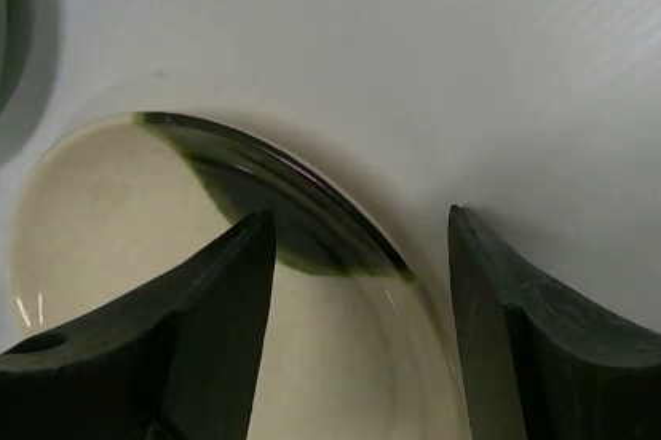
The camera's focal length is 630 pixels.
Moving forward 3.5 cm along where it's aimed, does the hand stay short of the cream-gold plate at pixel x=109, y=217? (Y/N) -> N
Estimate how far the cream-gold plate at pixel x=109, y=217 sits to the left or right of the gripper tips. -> Left: 7.7 cm
